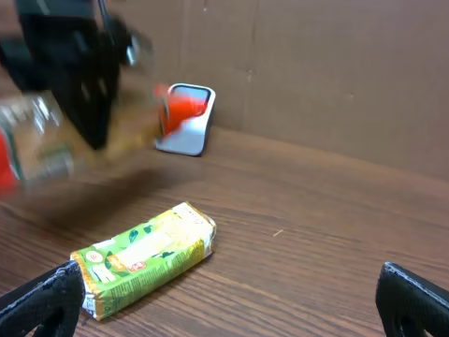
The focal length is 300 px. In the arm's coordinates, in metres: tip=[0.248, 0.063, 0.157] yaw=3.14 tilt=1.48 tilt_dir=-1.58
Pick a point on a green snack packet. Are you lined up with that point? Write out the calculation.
Green snack packet: at (130, 263)
Going straight down, the gripper lands: below the picture
Error right in the picture ≈ -0.072 m
Error up in the picture ≈ 0.124 m
Picture right, in the arm's axes = (cos(yaw), sin(yaw)) = (cos(3.14), sin(3.14)) = (-1.000, 0.002)
Picture up, in the arm's axes = (-sin(yaw), cos(yaw)) = (-0.002, -1.000)
Move = error right × picture right + error up × picture up = -0.072 × (-1.000, 0.002) + 0.124 × (-0.002, -1.000) = (0.072, -0.124) m
Goal = tip + move = (0.248, 0.063) + (0.072, -0.124) = (0.320, -0.061) m
Length of the move = √(0.072² + (-0.124)²) = 0.143 m
Lined up (within 0.02 m)? 0.143 ≥ 0.02, so no
